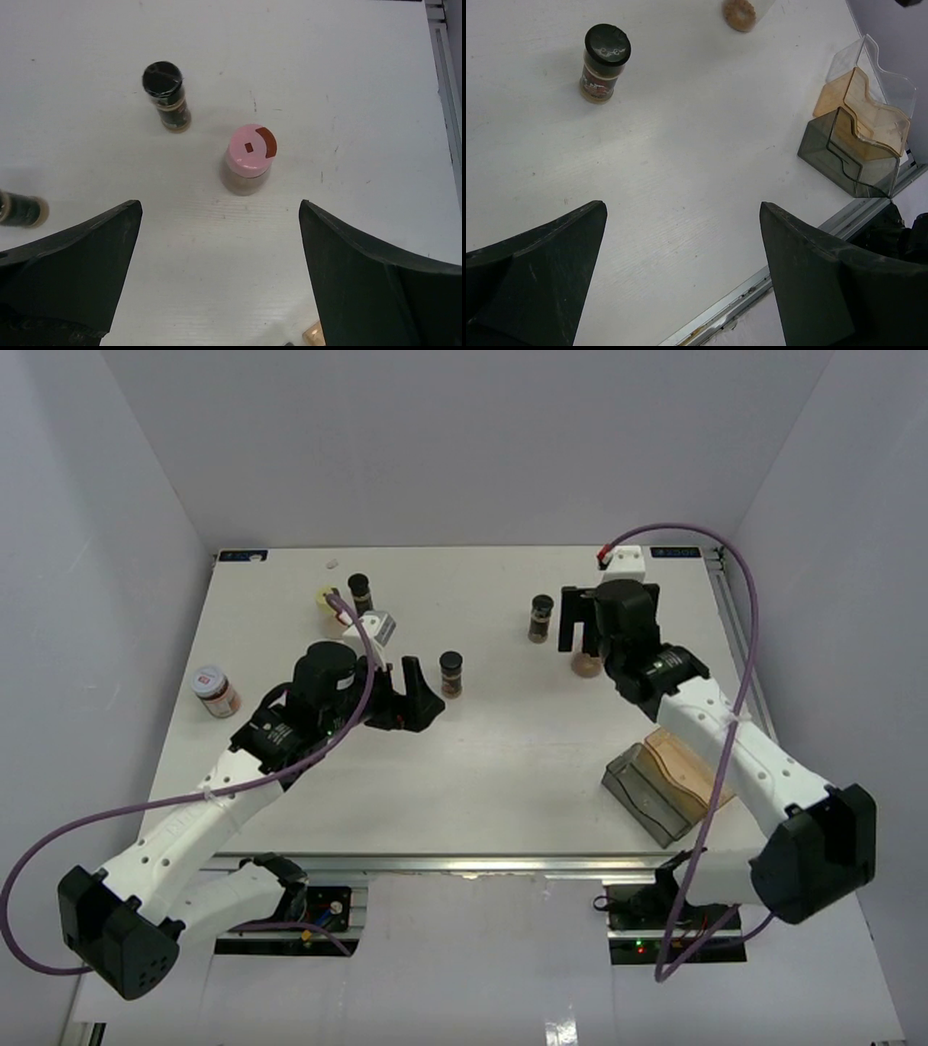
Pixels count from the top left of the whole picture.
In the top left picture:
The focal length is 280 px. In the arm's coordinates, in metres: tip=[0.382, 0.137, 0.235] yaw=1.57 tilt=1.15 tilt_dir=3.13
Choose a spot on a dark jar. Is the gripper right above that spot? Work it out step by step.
Dark jar: pixel (20, 209)
Spot straight below the gripper: (222, 234)
Error right in the picture ≈ -0.220 m
Error up in the picture ≈ 0.020 m
Picture right, in the arm's axes = (cos(yaw), sin(yaw)) = (cos(1.57), sin(1.57)) = (0.001, 1.000)
Picture up, in the arm's axes = (-sin(yaw), cos(yaw)) = (-1.000, 0.001)
Move = error right * picture right + error up * picture up = -0.220 * (0.001, 1.000) + 0.020 * (-1.000, 0.001) = (-0.020, -0.220) m
Goal = tip + move = (0.382, 0.137) + (-0.020, -0.220) = (0.362, -0.083) m
Distance to move = sqrt((-0.020)^2 + (-0.220)^2) = 0.221 m
Lined up (within 0.02 m)? 0.221 >= 0.02, so no
